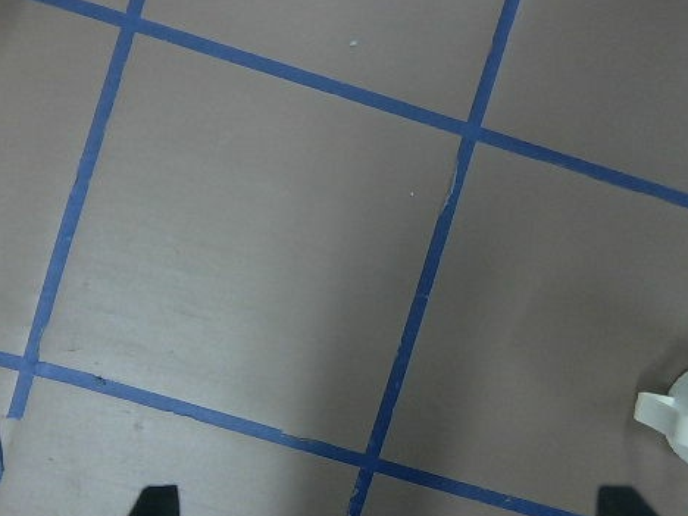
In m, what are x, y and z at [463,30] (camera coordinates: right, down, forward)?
(0.081, -0.155, 0.466)

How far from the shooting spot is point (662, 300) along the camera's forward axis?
1.580 feet

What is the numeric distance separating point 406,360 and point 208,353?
0.136 meters

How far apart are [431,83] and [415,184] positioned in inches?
2.75

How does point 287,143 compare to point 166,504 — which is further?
point 287,143

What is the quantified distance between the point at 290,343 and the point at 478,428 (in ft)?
0.472

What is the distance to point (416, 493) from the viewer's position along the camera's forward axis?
1.560ft

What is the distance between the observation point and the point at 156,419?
46.2 cm

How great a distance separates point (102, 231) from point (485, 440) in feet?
0.983

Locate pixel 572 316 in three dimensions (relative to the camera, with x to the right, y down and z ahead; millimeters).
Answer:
(159, 41, 478)

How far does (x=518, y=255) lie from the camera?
474 mm

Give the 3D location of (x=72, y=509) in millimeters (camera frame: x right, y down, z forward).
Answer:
(-185, 171, 461)

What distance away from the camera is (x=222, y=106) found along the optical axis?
457 mm

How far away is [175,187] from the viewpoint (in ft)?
1.499

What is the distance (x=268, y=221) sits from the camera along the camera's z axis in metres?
0.462

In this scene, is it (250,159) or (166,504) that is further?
(250,159)

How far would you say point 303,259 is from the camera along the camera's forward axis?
0.464 metres

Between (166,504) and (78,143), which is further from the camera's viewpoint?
(78,143)

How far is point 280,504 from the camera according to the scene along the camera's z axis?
1.541ft

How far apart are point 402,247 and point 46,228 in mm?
240

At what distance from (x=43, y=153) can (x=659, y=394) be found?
446mm
